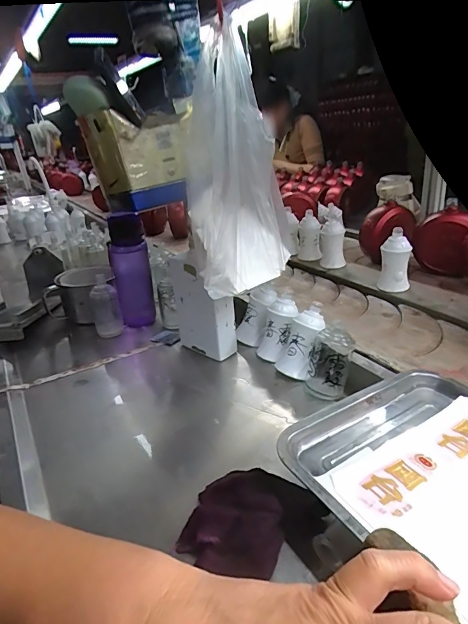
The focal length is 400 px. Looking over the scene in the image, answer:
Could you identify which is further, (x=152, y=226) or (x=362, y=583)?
(x=152, y=226)

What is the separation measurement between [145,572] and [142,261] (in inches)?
27.05

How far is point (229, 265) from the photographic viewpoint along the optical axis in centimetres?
52.0

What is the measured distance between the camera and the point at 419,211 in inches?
46.01

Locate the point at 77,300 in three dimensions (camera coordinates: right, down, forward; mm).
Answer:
(-327, -25, 828)

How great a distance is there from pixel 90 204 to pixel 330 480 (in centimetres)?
249.2

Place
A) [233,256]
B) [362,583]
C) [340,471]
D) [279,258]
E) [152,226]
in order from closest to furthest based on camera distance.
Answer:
1. [362,583]
2. [340,471]
3. [233,256]
4. [279,258]
5. [152,226]

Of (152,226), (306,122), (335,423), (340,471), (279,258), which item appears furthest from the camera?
(306,122)

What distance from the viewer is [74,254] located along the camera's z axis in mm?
1191

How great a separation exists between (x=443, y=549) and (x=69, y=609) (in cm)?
28.1

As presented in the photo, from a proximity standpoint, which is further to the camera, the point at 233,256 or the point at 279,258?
the point at 279,258

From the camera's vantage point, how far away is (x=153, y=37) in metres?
0.57

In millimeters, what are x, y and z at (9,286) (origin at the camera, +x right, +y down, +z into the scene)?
(-633, -73, 1115)

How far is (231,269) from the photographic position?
0.52m

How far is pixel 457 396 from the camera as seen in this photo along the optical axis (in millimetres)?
471

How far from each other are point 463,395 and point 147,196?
498 mm

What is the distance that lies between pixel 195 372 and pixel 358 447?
36.2 cm

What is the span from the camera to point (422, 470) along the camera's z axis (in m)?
0.38

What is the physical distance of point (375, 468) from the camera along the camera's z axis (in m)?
0.38

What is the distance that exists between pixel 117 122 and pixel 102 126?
0.02 metres

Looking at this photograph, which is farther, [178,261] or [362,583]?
[178,261]

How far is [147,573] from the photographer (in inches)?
7.18

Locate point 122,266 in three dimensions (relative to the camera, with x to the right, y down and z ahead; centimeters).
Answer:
(-22.8, -9.4, 81.3)
